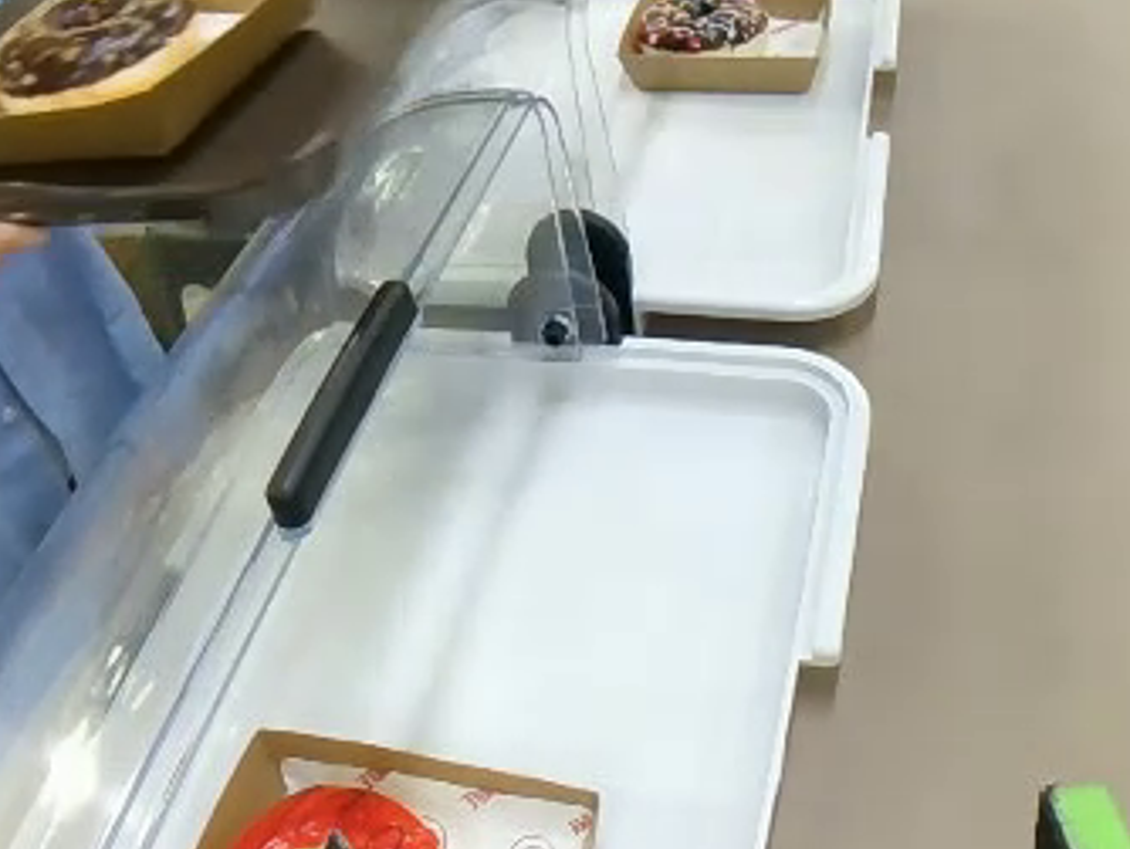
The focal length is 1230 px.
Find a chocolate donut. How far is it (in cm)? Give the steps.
Location: (708, 15)
Edge pixels: (644, 20), (766, 20)
Size in the image = 766 − 644 = 122 px
Physical size ≈ 8.6 cm
Depth = focal length × physical size ÷ size in the image = 1230 × 8.6 ÷ 122 = 86.7 cm
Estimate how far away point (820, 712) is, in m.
0.484
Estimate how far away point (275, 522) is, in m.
0.325
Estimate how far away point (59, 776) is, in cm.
30.9
